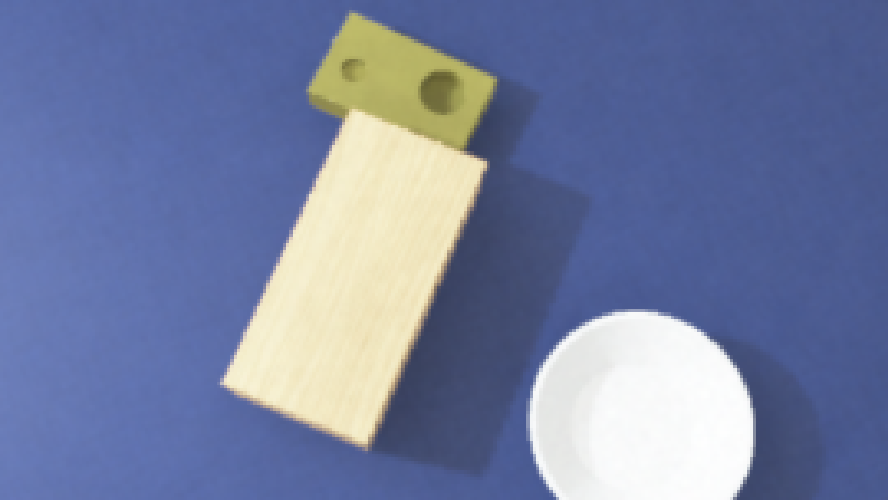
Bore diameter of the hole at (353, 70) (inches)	0.6
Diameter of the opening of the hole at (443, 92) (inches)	1.1
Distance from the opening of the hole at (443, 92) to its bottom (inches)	0.5
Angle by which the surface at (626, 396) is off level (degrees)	0
